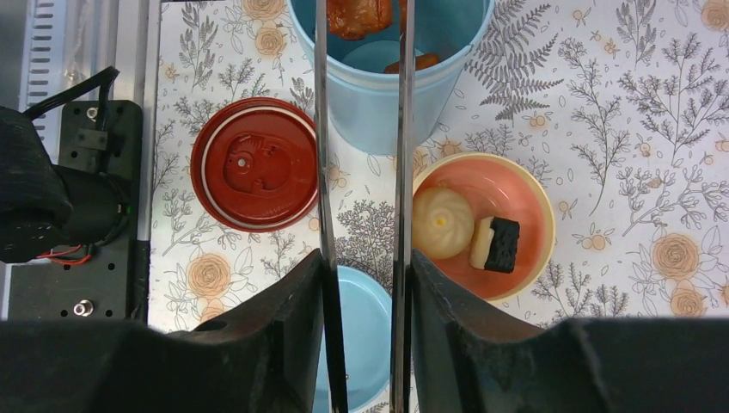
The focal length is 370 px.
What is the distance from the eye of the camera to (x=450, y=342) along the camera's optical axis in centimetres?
6.9

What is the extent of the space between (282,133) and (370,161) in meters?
0.082

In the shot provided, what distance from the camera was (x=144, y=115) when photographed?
34.3cm

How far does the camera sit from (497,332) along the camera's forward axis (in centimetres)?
6.8

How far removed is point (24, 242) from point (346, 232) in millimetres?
220

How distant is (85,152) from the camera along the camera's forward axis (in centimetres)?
32.9

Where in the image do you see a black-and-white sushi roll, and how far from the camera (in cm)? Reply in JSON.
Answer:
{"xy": [496, 243], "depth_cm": 27.4}

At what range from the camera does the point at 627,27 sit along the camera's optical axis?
13.17 inches

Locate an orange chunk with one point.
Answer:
(428,60)

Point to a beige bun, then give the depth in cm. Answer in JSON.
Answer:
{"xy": [443, 223], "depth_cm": 28.3}

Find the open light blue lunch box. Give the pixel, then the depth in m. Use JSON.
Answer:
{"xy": [378, 120], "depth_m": 0.240}

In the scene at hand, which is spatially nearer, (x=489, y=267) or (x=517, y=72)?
(x=489, y=267)

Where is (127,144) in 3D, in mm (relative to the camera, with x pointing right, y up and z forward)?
(-215, 59, 330)

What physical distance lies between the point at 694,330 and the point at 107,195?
0.367 meters

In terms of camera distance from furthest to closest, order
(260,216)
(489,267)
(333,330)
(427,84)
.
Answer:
(260,216) → (489,267) → (427,84) → (333,330)

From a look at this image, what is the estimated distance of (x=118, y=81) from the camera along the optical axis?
13.58 inches

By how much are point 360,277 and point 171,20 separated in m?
0.301

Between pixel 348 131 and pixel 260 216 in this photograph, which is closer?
pixel 348 131

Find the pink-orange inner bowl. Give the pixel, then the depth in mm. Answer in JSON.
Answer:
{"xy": [516, 193], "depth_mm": 298}

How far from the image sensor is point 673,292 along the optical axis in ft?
1.027

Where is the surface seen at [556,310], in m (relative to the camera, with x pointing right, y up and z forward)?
(0.161, -0.085, 0.315)

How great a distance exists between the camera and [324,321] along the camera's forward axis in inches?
5.01
